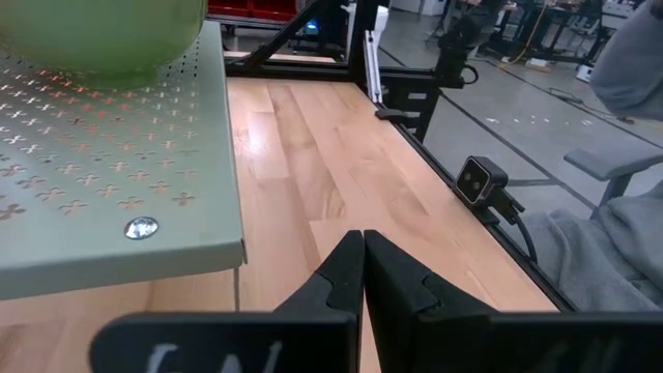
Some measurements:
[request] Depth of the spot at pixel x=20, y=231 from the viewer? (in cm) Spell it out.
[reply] Nine centimetres
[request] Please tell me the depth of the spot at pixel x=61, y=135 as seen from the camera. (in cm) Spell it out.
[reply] Fourteen centimetres
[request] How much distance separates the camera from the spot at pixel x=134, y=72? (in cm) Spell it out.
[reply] Eighteen centimetres
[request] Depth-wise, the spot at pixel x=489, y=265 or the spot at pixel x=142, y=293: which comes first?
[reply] The spot at pixel x=142, y=293
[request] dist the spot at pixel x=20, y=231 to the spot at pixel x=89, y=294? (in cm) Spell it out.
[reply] Eighteen centimetres
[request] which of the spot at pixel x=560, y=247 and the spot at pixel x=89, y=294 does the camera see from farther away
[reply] The spot at pixel x=560, y=247
